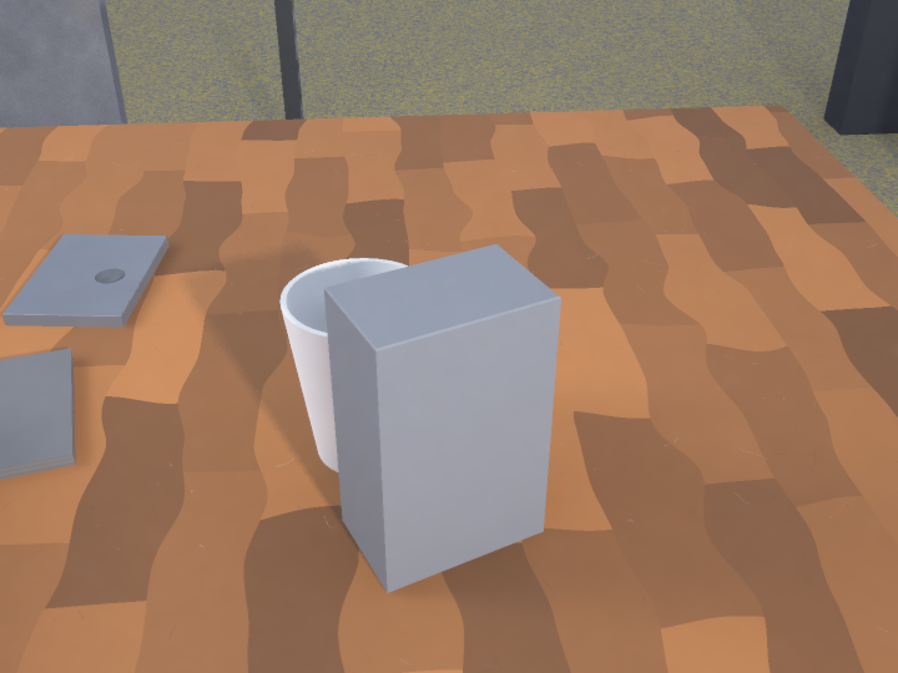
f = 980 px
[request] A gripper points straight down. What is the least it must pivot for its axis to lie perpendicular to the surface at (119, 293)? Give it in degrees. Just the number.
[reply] 0
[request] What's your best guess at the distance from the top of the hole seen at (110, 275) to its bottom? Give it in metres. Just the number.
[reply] 0.006
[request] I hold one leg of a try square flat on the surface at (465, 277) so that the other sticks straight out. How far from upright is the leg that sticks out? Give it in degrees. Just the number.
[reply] 0
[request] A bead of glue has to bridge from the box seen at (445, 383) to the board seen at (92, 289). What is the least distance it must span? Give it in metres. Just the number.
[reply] 0.245
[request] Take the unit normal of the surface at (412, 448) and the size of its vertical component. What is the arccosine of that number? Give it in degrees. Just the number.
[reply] 90
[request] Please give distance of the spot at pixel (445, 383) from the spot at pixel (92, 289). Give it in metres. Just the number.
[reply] 0.367
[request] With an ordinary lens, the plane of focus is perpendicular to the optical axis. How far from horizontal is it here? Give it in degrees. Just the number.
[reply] 56
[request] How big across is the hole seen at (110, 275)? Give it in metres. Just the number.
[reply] 0.021
